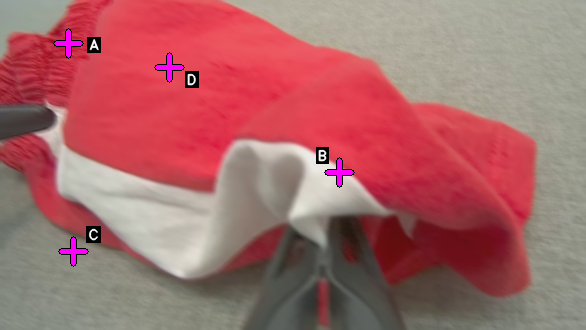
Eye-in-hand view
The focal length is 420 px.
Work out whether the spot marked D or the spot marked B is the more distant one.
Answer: spot marked D
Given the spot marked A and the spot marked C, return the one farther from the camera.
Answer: spot marked A
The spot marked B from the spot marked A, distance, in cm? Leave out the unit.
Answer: 20.4
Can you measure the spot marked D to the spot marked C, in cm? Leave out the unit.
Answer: 9.1
